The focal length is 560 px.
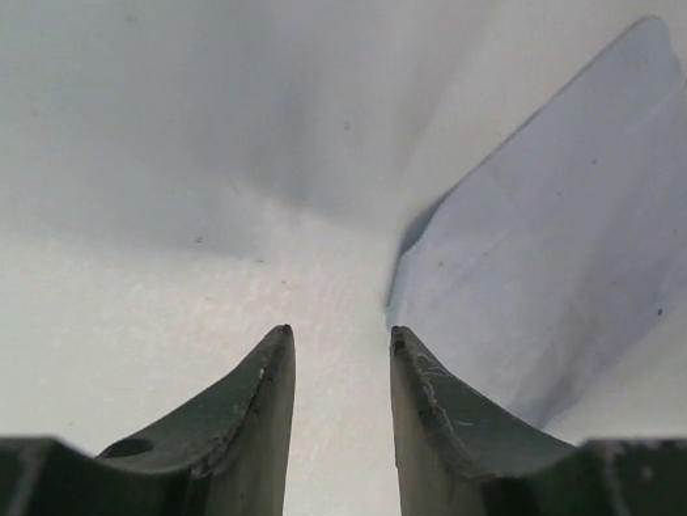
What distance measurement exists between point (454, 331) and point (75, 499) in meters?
0.186

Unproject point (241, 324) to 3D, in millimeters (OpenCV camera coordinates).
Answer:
(-32, 21, 176)

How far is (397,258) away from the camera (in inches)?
7.33

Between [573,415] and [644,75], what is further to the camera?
[573,415]

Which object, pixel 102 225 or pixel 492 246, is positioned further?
pixel 492 246

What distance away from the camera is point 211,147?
5.82 inches

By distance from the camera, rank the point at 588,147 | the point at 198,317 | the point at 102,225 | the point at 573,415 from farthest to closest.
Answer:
the point at 573,415, the point at 588,147, the point at 198,317, the point at 102,225

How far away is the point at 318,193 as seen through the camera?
0.542ft

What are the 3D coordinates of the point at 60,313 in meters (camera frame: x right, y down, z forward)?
(-0.077, 0.015, 0.153)

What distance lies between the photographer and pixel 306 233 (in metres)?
0.170

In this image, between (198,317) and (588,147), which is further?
(588,147)

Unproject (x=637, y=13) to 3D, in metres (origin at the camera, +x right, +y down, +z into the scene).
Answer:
(0.092, -0.077, 0.177)

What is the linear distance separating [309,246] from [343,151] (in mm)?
31

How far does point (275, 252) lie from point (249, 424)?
89 mm

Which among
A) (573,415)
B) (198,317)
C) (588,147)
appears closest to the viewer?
(198,317)

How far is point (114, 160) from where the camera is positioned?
140 mm

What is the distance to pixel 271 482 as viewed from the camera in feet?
0.332

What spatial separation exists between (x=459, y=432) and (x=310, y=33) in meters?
0.107

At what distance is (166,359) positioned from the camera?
17.2cm

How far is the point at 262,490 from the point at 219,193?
0.088 metres

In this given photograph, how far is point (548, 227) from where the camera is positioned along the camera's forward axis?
20.5 centimetres

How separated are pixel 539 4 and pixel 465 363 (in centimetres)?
13.0

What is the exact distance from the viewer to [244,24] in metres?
0.137
